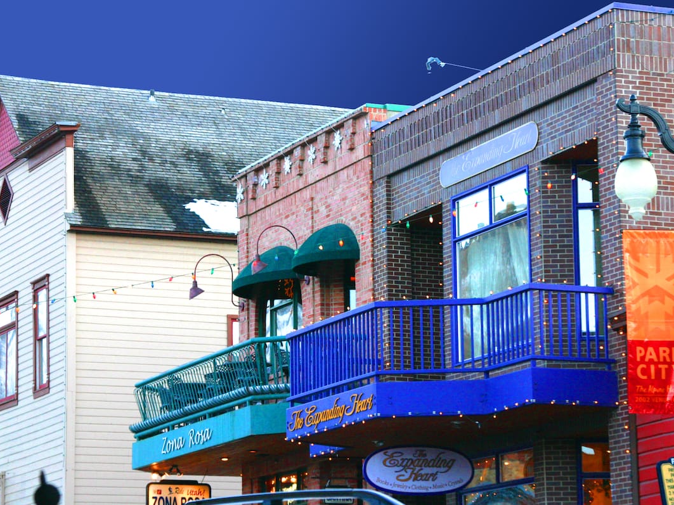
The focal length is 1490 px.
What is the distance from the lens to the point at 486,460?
19009mm

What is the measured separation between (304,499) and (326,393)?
10.1 m

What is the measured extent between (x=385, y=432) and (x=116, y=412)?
12139mm

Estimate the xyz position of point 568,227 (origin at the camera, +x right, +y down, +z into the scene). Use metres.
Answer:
(2.69, -0.29, 17.36)

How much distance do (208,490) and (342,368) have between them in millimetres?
7783

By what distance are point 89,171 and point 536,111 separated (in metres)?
15.0

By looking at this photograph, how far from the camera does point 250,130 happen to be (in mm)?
34866

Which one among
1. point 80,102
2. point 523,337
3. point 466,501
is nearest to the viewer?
point 523,337

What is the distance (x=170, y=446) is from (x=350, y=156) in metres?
5.55

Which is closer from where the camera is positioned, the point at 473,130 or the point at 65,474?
the point at 473,130

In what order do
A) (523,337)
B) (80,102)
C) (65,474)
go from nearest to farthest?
1. (523,337)
2. (65,474)
3. (80,102)

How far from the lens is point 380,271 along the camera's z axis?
20.6 m

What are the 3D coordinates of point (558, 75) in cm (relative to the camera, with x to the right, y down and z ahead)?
(256, -205, 1728)

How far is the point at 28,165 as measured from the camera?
31.1 metres

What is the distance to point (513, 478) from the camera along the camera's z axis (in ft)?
60.2

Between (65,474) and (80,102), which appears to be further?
(80,102)

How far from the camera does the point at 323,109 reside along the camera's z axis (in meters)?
36.9

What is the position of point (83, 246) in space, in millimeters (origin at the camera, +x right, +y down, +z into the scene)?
(-5028, -126, 29572)

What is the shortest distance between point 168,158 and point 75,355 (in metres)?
5.71

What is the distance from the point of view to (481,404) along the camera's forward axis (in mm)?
16773

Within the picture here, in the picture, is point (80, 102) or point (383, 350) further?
point (80, 102)

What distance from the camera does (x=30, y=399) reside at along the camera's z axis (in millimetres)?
30035

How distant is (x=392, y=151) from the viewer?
20.5 metres
